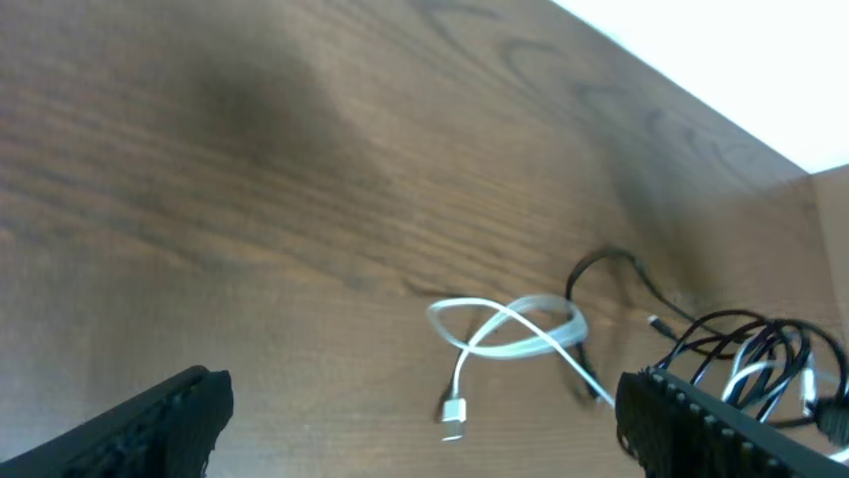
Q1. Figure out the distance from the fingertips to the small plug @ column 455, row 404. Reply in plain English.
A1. I estimate 22.4 centimetres.

